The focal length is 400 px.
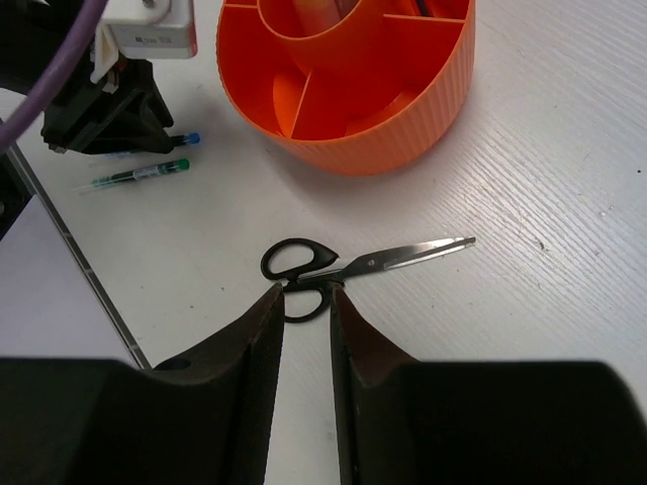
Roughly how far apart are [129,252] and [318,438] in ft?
0.790

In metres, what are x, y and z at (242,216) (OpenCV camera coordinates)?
(-0.068, -0.027, 0.331)

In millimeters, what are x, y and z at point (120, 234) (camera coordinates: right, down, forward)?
(-196, -13, 380)

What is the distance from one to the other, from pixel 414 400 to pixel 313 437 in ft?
0.922

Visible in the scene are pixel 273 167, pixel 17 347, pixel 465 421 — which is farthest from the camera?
pixel 17 347

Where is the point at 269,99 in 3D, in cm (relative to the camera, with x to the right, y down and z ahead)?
(-4.0, -10.9, 28.8)

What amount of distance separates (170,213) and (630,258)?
0.348m

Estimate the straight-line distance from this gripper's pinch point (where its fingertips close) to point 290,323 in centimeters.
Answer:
16.2

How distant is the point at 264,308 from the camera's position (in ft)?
0.384

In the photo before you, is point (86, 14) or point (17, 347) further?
point (17, 347)

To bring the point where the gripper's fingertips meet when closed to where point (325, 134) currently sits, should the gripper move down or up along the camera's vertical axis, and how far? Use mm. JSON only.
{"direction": "up", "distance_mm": 88}

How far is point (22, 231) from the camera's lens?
0.431 metres

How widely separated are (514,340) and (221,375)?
230mm

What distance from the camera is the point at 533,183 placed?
10.00 inches

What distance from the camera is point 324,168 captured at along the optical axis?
0.258 metres

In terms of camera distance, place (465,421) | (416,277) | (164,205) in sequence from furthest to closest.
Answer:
(164,205) → (416,277) → (465,421)

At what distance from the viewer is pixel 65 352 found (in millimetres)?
388

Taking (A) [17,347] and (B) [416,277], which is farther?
(A) [17,347]

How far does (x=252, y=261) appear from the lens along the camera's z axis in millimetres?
324

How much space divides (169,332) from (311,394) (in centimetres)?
14.2

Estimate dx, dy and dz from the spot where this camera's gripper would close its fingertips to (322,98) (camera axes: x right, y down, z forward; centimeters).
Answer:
(0.6, -10.4, 8.1)

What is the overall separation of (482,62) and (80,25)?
24.3 centimetres

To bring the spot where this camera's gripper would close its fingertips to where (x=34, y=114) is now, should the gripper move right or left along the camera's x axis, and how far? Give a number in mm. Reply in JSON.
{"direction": "left", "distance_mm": 108}

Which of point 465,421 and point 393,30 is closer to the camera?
point 465,421

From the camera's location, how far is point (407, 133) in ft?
0.695

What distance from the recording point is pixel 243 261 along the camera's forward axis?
32.6 centimetres

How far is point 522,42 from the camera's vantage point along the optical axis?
0.265 metres
